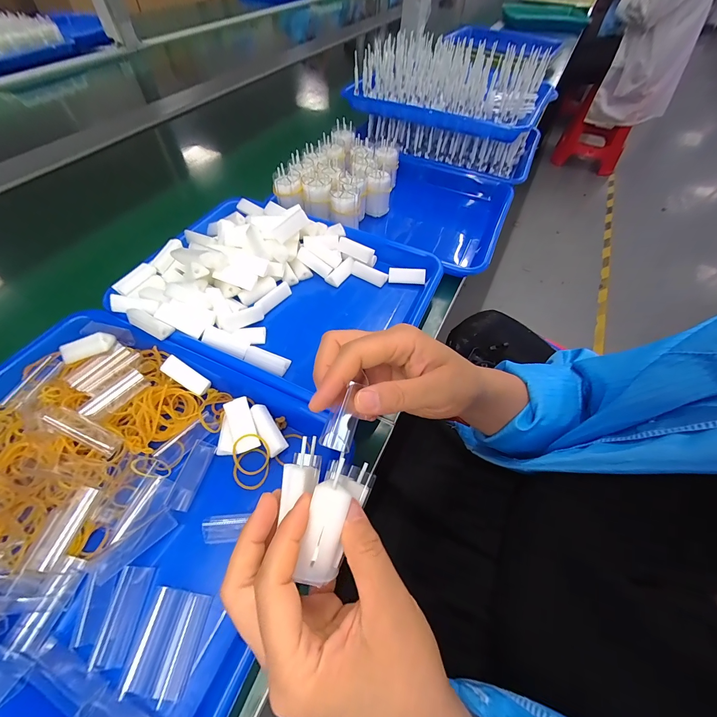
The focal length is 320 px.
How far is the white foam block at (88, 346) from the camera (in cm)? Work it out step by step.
Edges: (61, 356), (115, 337)
Physical span ≈ 5.3 cm
Apparent span = sqrt((115 - 61)^2 + (356 - 337)^2) = 57 px
Depth = focal length * physical span / apparent span = 320 * 5.3 / 57 = 29.8 cm
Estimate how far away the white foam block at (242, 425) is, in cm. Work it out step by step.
Edges: (233, 399), (249, 450)
Physical span ≈ 4.6 cm
Apparent span = sqrt((249 - 233)^2 + (450 - 399)^2) = 53 px
Depth = focal length * physical span / apparent span = 320 * 4.6 / 53 = 27.8 cm
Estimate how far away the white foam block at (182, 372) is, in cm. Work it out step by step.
Edges: (164, 361), (207, 391)
Physical span ≈ 5.0 cm
Apparent span = sqrt((207 - 164)^2 + (391 - 361)^2) = 52 px
Depth = focal length * physical span / apparent span = 320 * 5.0 / 52 = 30.8 cm
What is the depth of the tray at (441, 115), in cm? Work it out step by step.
Edges: (344, 89), (533, 126)
Physical span ≈ 33.0 cm
Apparent span = sqrt((533 - 344)^2 + (126 - 89)^2) = 193 px
Depth = focal length * physical span / apparent span = 320 * 33.0 / 193 = 54.7 cm
